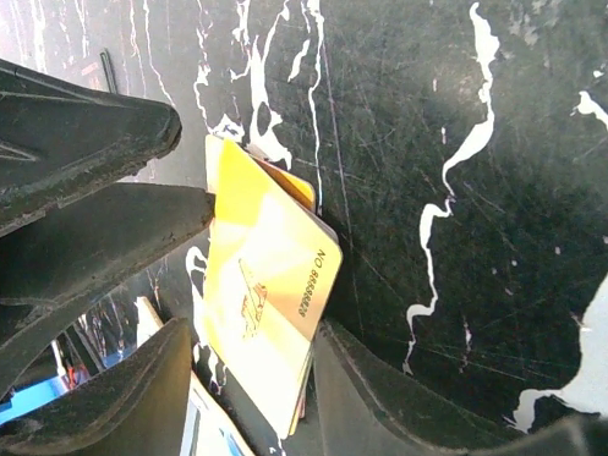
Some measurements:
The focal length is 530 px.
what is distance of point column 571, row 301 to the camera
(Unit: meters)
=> 0.092 meters
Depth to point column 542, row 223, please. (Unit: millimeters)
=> 93 millimeters
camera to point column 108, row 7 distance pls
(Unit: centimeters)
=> 21.0 centimeters
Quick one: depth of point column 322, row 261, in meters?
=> 0.138 meters
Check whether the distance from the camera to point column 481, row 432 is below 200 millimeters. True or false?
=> True
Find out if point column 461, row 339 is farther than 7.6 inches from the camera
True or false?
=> False
